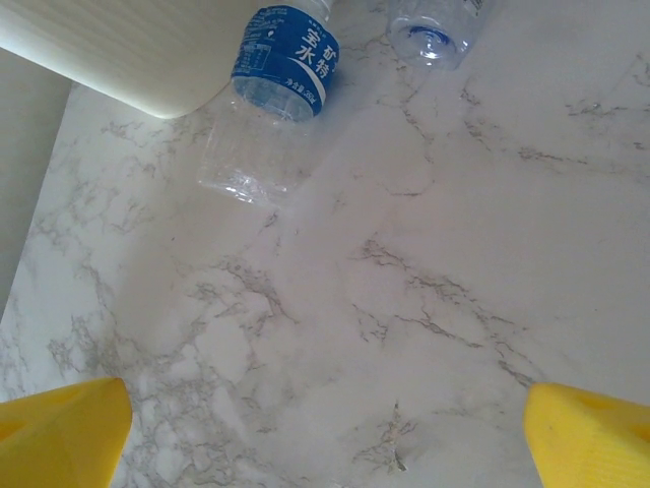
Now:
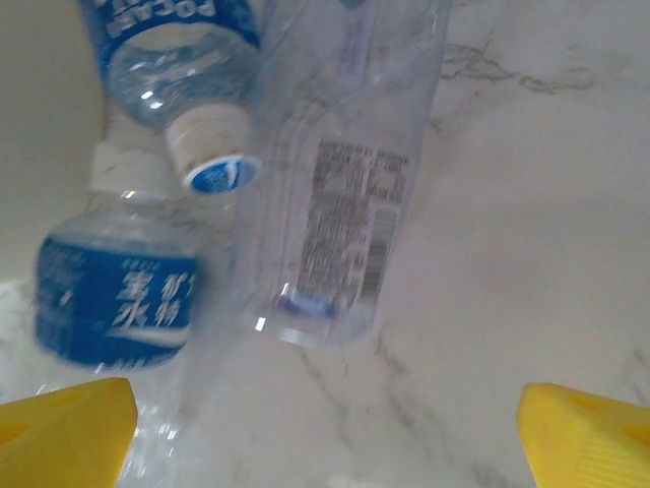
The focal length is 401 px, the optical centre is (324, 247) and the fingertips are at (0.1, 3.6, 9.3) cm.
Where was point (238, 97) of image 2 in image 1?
out of view
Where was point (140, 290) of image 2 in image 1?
[312, 42]
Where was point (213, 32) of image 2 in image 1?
out of view
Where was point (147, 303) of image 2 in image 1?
[314, 53]
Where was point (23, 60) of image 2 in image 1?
out of view
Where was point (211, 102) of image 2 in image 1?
out of view
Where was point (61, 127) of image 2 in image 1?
out of view
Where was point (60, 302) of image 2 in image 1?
[266, 35]
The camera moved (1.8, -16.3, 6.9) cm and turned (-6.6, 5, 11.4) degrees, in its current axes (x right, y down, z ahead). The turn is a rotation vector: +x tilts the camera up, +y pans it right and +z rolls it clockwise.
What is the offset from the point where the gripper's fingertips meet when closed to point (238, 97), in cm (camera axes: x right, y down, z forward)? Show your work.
In image 1: out of view, so can't triangulate
Estimated depth ≈ 14.5 cm
Right of the camera = (x − centre x) × depth ÷ focal length = (238 − 324) × 14.5 ÷ 401 = -3.1 cm
Down from the camera = (y − centre y) × depth ÷ focal length = (97 − 247) × 14.5 ÷ 401 = -5.4 cm
Offset = (right, down, depth) − fingertips = (-3.1, -5.4, 14.5) − (0.1, 3.6, 9.3) = (-3.2, -9.0, 5.2) cm
Is that point where the fingertips would close? no
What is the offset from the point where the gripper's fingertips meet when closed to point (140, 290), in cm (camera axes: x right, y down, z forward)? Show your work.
In image 1: (312, 42)
Lens distortion: small
Corrected for the turn = (312, 42) rotated by (6.6, -5, -11.4) degrees = (226, -12)
Parallax in y = -12 − 290 = -302 px
Pixels from centre = -12 − 247 = -259 px
Depth = (focal length × move down − pixels from centre × move ahead) ÷ parallax = (401 × (-16.3) − (-259) × 6.9) ÷ (-302) = (-6536.3 − (-1787.1)) ÷ (-302) = -4749.2 ÷ (-302) = 15.7 cm
Right of the camera = (x − centre x) × depth ÷ focal length = (140 − 324) × 15.7 ÷ 401 = -7.2 cm
Down from the camera = (y − centre y) × depth ÷ focal length = (290 − 247) × 15.7 ÷ 401 = 1.7 cm
Offset = (right, down, depth) − fingertips = (-7.2, 1.7, 15.7) − (0.1, 3.6, 9.3) = (-7.3, -1.9, 6.4) cm
Is that point where the fingertips would close? no
